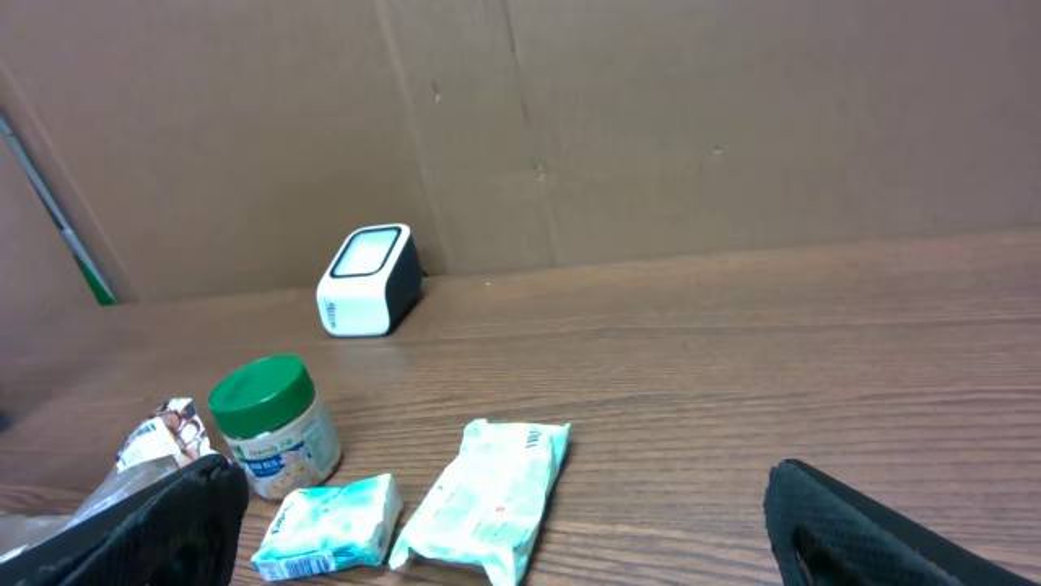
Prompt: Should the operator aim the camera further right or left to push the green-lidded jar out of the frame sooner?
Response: right

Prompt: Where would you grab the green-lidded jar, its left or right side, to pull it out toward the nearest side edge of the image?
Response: left

